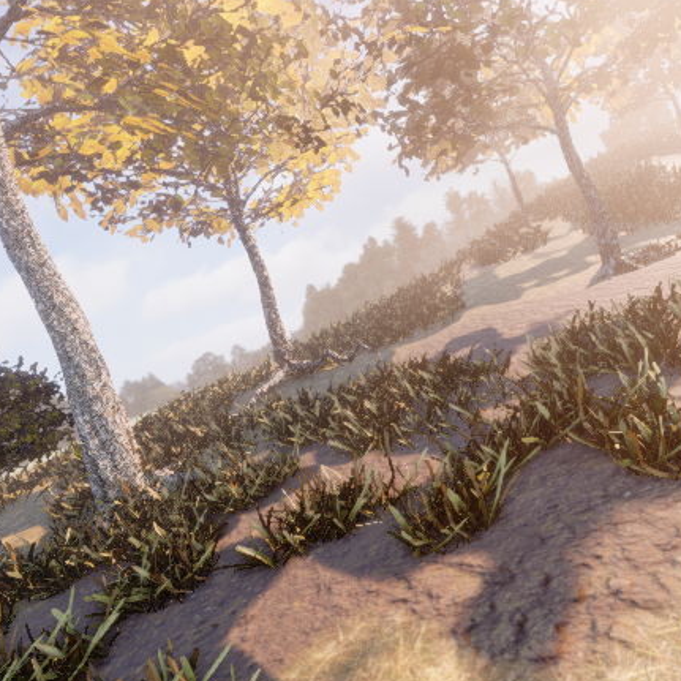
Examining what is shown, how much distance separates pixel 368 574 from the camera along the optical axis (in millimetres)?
7241

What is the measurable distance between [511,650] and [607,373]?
746cm

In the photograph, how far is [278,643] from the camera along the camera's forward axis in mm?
6621

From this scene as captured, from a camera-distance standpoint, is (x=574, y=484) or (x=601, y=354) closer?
(x=574, y=484)

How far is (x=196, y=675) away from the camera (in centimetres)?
674

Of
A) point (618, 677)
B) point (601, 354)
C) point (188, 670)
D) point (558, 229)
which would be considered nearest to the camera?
point (618, 677)

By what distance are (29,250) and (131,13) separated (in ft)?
41.3

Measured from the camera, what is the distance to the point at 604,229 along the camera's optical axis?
19808 millimetres

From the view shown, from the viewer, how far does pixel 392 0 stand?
62.4ft

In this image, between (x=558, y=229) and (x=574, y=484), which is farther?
(x=558, y=229)

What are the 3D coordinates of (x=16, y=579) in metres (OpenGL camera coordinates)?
(-7.06, -5.28, -12.11)

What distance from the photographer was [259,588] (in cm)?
816

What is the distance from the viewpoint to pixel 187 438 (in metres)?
19.2

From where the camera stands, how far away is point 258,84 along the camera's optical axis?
1868 cm

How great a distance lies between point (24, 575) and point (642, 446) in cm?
1210

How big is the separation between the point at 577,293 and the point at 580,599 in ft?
52.8

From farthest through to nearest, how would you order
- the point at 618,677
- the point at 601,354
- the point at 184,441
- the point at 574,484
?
the point at 184,441 > the point at 601,354 > the point at 574,484 > the point at 618,677

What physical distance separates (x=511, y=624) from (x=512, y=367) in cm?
942

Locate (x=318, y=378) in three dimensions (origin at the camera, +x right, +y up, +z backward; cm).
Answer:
(-84, -165, -2228)

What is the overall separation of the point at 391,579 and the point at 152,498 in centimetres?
888

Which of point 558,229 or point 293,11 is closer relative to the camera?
point 293,11

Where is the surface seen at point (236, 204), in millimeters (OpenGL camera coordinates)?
(-4618, 6218, -23765)

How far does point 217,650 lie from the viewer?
7071mm
